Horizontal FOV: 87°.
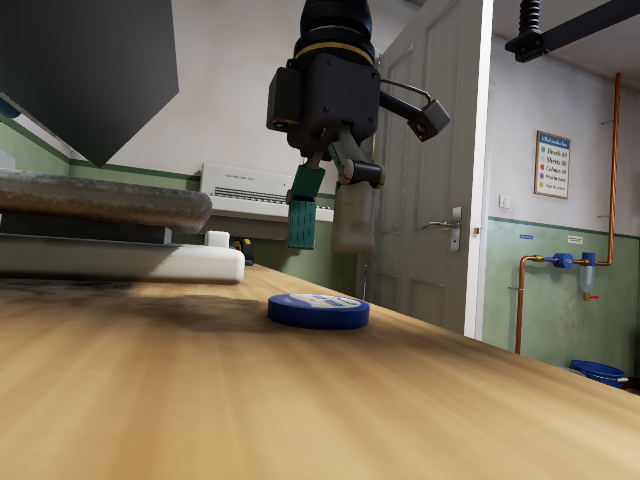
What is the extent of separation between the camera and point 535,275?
7.397 ft

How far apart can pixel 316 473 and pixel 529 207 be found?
101.98 inches

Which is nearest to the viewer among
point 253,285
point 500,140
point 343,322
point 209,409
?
point 209,409

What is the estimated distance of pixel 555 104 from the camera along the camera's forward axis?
2.335 metres

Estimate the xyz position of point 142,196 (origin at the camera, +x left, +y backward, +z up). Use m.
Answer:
(0.142, -0.268, 0.035)

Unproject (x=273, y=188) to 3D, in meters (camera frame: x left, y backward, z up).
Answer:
(0.210, -1.517, 0.233)

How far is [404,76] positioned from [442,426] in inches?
67.63

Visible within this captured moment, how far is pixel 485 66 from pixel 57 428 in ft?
4.326

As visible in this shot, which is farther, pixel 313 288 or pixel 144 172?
pixel 144 172

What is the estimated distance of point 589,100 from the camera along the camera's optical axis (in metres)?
2.466

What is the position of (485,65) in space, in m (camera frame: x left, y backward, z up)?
(-0.536, -1.087, 0.566)

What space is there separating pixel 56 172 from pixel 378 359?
4.808ft

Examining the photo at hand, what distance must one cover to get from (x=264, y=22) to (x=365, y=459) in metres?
1.899

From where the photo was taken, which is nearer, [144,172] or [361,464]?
[361,464]

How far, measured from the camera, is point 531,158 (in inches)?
88.53

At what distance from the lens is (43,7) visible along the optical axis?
1.088 feet

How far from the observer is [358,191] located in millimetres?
199

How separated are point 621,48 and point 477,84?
6.402ft

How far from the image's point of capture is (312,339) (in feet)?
0.635

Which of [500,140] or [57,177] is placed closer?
[57,177]

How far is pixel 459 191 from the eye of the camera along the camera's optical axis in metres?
1.126

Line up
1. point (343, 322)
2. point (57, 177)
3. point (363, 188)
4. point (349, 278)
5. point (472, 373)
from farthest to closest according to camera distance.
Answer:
1. point (349, 278)
2. point (57, 177)
3. point (343, 322)
4. point (363, 188)
5. point (472, 373)

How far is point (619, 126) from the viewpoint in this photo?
8.507ft
